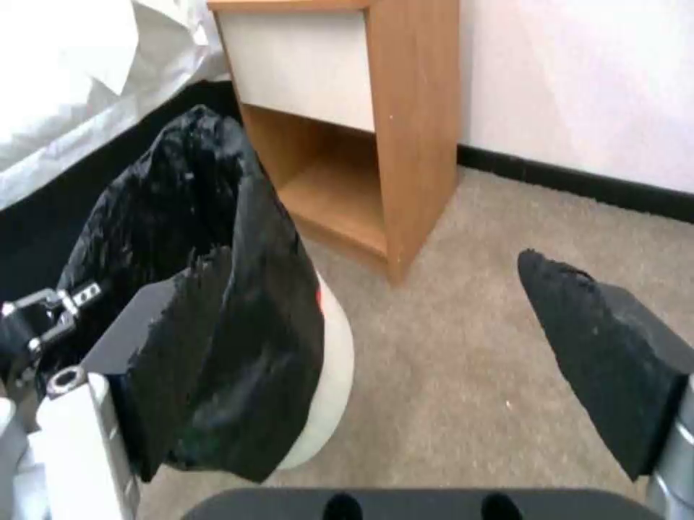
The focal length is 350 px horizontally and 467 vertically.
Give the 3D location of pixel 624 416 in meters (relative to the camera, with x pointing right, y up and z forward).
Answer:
(0.063, -0.027, 0.080)

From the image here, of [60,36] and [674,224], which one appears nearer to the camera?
[60,36]

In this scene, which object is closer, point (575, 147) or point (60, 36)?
point (60, 36)

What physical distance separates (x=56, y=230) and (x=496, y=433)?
842mm

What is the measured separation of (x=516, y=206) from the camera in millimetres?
862

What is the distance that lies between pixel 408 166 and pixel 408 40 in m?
0.18

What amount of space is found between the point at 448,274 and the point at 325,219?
0.986 ft

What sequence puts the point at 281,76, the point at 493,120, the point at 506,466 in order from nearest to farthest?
the point at 506,466
the point at 281,76
the point at 493,120

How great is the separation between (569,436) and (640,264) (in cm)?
35.1

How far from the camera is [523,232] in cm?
80.6

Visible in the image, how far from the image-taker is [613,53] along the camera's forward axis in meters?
0.68

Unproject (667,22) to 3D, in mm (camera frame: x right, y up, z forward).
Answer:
(555, 310, 614)

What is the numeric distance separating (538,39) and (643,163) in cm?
29.3

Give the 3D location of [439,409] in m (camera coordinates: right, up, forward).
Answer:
(0.157, -0.193, 0.604)

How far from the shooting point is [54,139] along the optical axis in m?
0.59

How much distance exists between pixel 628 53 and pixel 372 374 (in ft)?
2.18

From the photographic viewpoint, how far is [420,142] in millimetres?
726

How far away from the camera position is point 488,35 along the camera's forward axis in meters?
0.79

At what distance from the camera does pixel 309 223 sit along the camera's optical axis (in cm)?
87.9

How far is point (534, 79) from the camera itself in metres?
0.78

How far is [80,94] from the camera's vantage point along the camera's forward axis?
59.4cm

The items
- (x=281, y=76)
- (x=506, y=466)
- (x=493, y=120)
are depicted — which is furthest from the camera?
(x=493, y=120)
